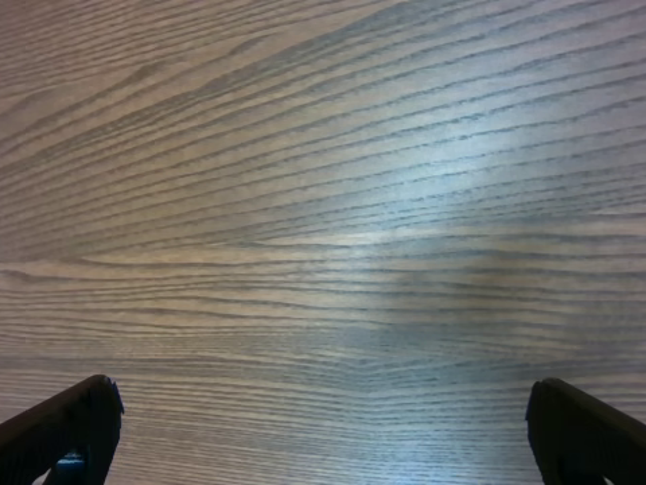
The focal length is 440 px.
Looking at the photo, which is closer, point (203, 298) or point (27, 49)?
point (203, 298)

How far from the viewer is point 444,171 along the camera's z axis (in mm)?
231

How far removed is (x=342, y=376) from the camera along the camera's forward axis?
0.257m

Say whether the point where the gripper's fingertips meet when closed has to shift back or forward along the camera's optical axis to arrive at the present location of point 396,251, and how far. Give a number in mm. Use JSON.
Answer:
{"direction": "forward", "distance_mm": 147}

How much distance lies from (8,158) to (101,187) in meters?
0.090

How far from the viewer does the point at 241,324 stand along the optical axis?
27.4 centimetres

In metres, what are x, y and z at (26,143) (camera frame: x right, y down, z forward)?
(-0.217, -0.072, 0.316)

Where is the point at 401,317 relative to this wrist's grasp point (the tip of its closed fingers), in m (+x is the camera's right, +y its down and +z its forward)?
(0.044, 0.007, 0.149)

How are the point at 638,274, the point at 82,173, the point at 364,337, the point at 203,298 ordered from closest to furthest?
the point at 638,274 < the point at 364,337 < the point at 203,298 < the point at 82,173

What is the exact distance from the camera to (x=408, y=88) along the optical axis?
0.764 ft

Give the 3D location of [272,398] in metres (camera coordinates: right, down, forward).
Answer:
(-0.031, 0.097, 0.272)

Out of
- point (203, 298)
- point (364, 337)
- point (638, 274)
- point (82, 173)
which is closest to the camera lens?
point (638, 274)

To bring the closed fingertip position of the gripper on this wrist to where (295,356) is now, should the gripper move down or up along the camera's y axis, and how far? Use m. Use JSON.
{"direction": "down", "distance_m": 0.035}

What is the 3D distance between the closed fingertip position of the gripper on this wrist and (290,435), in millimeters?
196

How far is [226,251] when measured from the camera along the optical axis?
0.897 feet

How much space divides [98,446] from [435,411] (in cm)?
19.6

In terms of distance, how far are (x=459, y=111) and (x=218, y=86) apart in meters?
0.143

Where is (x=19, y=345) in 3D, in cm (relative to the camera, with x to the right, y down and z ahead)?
(-23.4, 8.0, 33.4)

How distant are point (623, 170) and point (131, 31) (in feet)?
0.976

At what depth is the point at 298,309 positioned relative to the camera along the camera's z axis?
26.2 centimetres

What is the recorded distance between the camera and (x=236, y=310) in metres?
0.275

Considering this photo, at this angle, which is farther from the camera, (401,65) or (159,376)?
(159,376)

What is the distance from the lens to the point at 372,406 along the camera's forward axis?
0.253 m

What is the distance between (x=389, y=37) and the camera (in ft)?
0.767

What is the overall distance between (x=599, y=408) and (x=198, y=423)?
0.877 feet

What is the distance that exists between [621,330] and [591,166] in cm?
8.1

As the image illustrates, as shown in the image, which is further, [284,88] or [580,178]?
[284,88]
